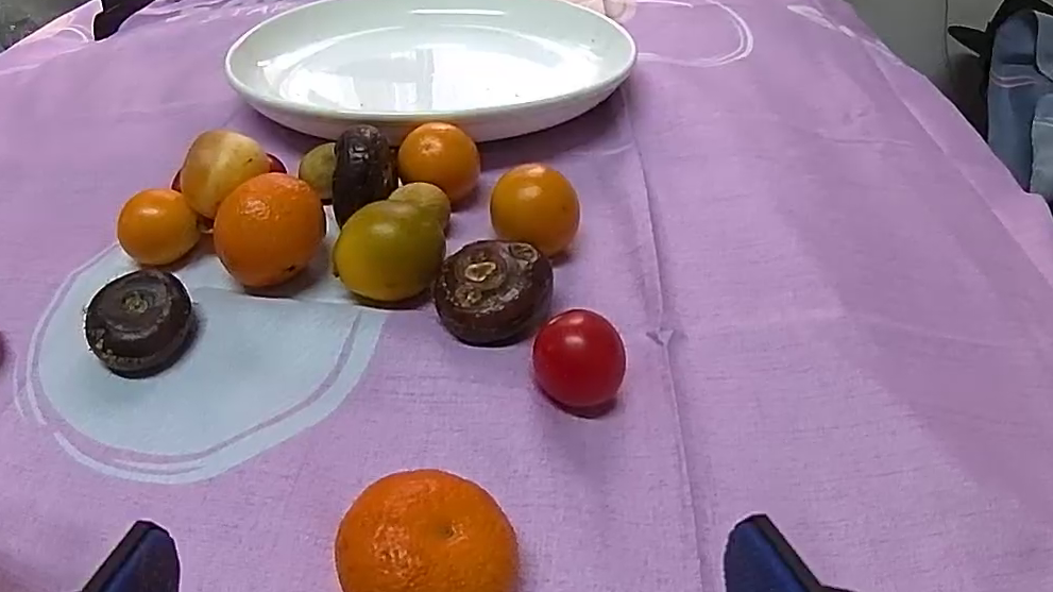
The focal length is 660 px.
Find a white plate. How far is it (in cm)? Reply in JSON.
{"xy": [503, 63], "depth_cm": 40.7}
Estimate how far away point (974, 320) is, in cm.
22.0
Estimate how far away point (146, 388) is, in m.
0.217
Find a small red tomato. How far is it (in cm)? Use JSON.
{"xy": [579, 351], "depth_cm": 19.6}
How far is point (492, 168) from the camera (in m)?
0.315
